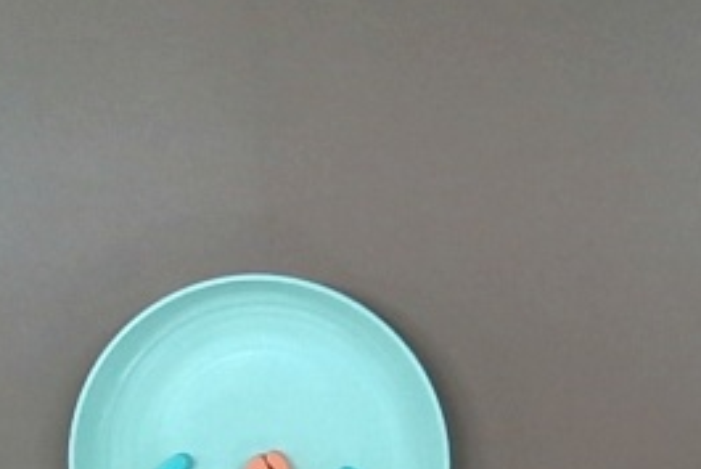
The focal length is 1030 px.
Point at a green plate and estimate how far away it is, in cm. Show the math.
Position in the image: (239, 369)
Opposite edges: (70, 463), (448, 463)
Apparent size = 448 − 70 = 378 px
Physical size ≈ 19.9 cm
Distance = focal length × physical size ÷ apparent size = 1030 × 19.9 ÷ 378 = 54.2 cm
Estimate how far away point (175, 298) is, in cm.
52.3
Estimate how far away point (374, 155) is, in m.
0.544
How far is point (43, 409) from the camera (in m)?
0.559
